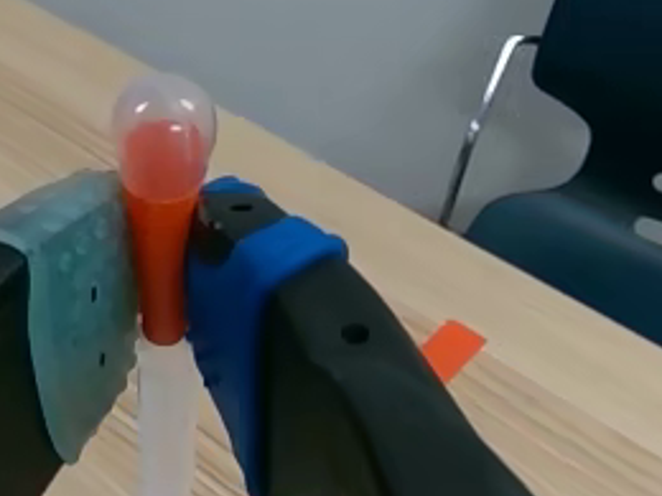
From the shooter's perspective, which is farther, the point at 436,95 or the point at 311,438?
the point at 436,95

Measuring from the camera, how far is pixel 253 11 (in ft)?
3.460

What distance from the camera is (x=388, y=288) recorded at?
47.6cm

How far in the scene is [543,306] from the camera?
49.3 cm

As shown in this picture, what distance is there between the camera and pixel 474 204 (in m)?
1.148

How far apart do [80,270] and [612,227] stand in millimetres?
999

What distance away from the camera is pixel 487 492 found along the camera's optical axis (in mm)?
71

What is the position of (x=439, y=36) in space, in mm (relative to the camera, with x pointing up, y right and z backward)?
(222, 112, -1045)

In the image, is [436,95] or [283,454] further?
[436,95]

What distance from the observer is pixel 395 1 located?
1.031 metres

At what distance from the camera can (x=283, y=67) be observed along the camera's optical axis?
1.089 metres

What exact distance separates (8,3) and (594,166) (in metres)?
0.634

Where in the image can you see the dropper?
(164, 454)

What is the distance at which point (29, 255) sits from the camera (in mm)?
95

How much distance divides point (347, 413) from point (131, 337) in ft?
0.166

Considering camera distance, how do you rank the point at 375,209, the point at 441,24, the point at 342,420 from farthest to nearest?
1. the point at 441,24
2. the point at 375,209
3. the point at 342,420

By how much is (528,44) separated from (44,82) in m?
0.542

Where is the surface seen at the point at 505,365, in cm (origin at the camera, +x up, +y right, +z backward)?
(-5.1, 7.6, -45.1)
